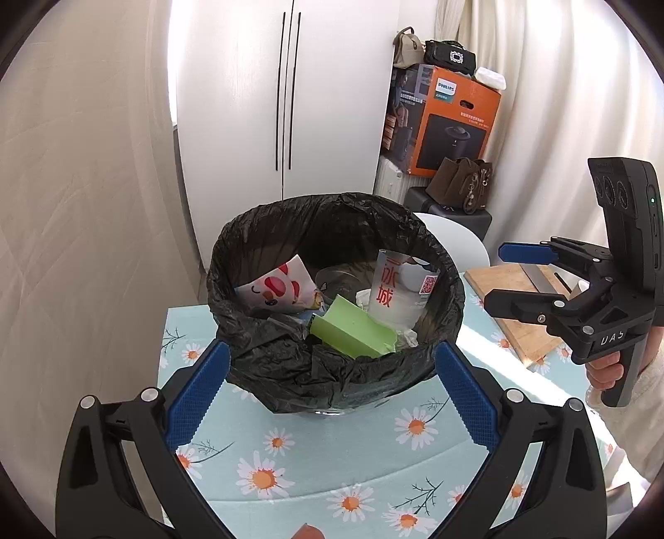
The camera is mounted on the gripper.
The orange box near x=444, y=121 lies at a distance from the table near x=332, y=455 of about 118.0 centimeters.
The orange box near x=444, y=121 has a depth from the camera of 89.0 centimeters.
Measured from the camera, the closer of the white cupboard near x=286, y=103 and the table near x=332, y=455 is the table.
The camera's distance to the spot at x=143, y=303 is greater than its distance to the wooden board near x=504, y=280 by 10.9 centimeters.
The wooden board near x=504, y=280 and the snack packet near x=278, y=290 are 50.5 centimeters apart.
